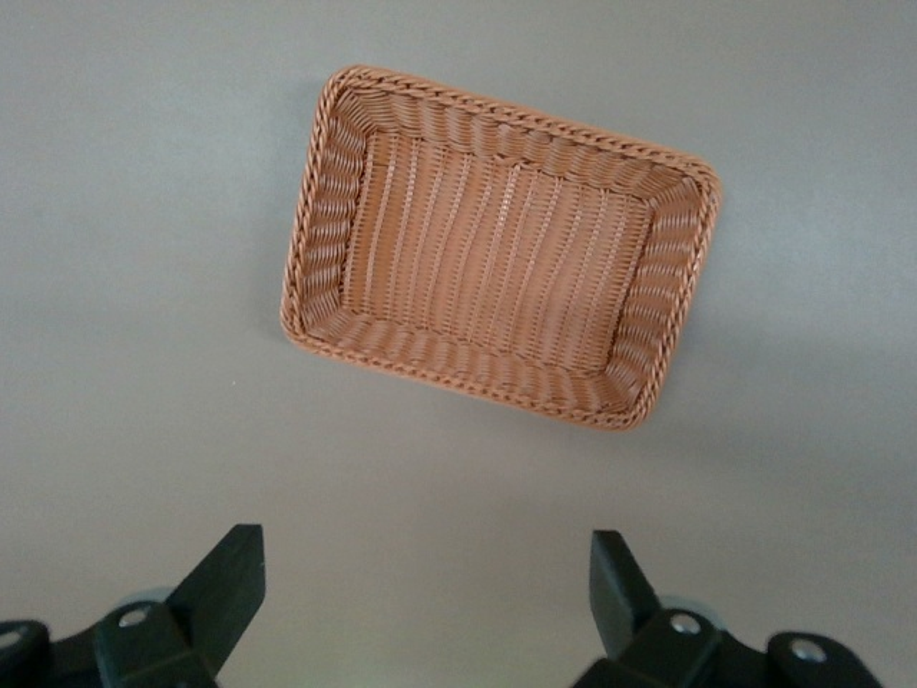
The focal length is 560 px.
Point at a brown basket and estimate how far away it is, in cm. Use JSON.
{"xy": [502, 251], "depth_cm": 53.1}
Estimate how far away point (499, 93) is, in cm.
50.6
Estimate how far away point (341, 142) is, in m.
0.481
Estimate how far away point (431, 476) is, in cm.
58.2
